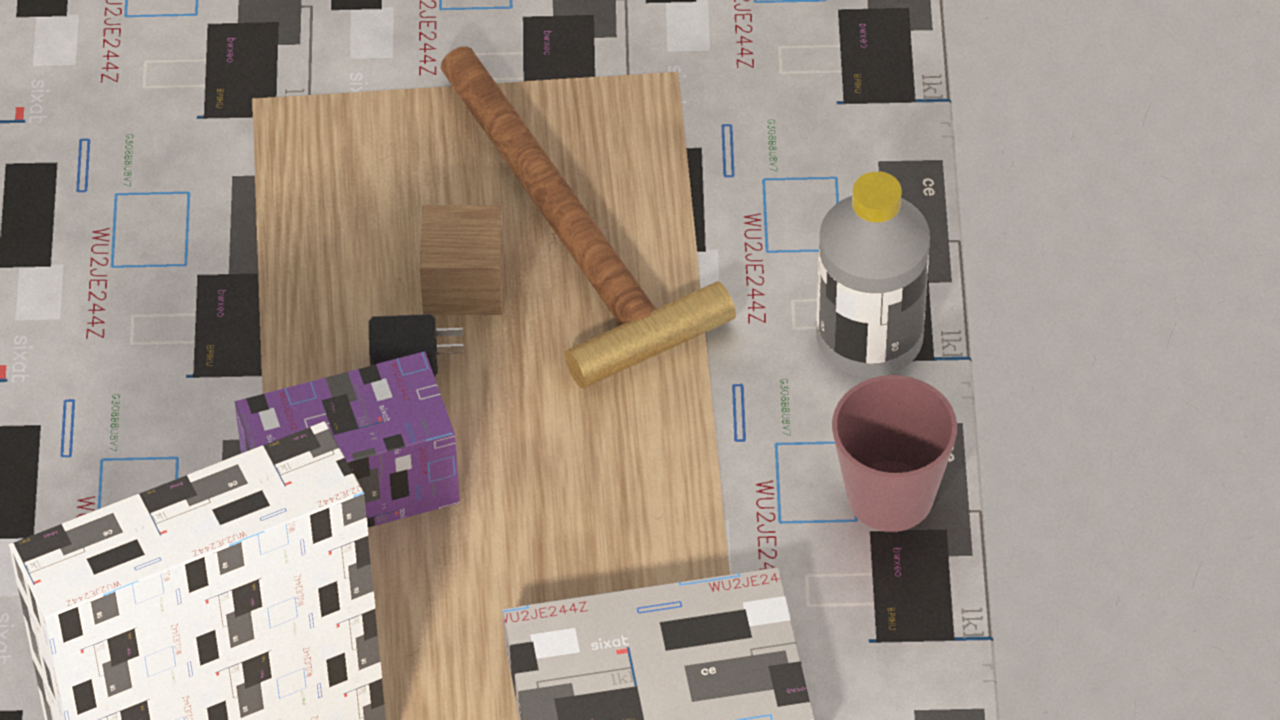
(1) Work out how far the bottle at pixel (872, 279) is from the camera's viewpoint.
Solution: 9.7 feet.
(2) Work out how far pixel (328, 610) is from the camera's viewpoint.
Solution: 8.9 feet.
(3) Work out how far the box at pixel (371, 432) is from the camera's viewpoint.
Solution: 9.6 feet.
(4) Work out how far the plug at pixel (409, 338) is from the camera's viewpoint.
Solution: 9.9 feet.
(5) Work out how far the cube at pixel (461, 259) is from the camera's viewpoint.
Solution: 10.0 feet.
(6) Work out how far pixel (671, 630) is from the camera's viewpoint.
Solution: 9.5 feet.
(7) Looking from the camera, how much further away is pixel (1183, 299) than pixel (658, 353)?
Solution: 3.8 feet.
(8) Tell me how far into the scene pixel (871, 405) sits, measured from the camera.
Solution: 9.7 feet.
